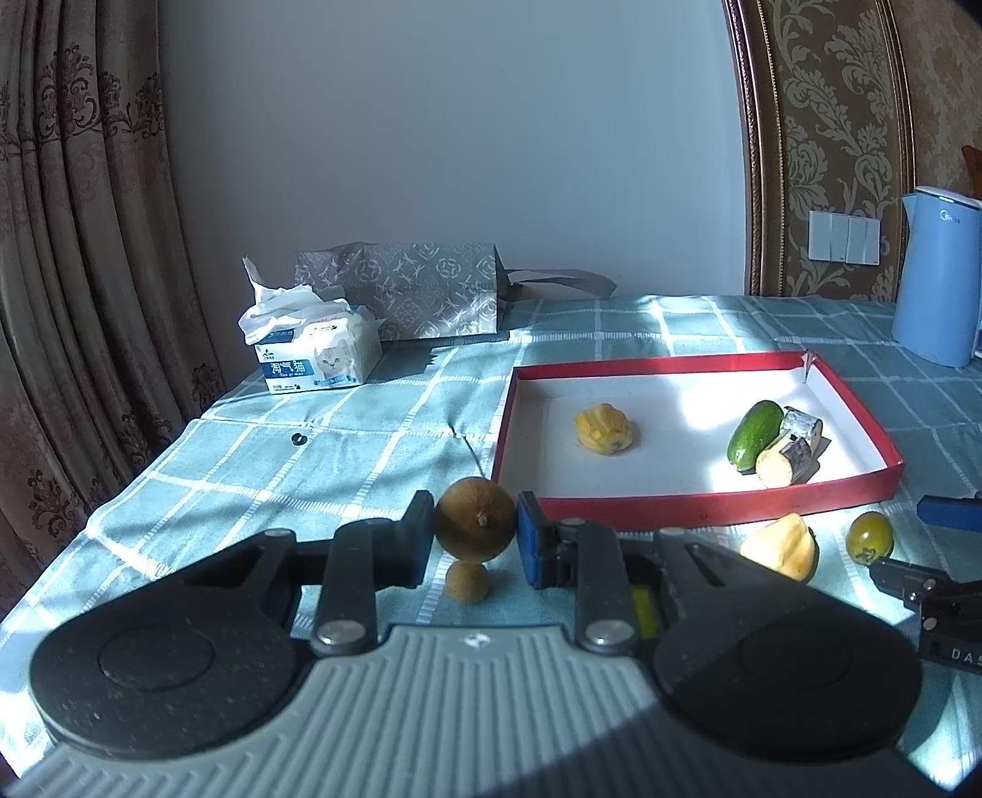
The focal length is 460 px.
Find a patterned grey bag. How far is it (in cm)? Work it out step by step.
Location: (428, 289)
Endpoints: (406, 338), (407, 244)
Size in pixels = √((407 - 406)² + (338 - 244)²) = 94 px
True size ≈ 12.4 cm
Distance = focal length · true size / size in pixels = 460 · 12.4 / 94 = 60.7 cm
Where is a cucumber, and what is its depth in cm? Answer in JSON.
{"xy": [758, 428], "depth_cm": 29.4}
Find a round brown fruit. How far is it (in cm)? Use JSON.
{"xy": [475, 511], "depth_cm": 12.7}
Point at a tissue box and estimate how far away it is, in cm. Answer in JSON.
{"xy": [336, 353], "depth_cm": 49.4}
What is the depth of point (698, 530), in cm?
26.2
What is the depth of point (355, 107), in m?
0.75
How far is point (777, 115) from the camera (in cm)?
52.8
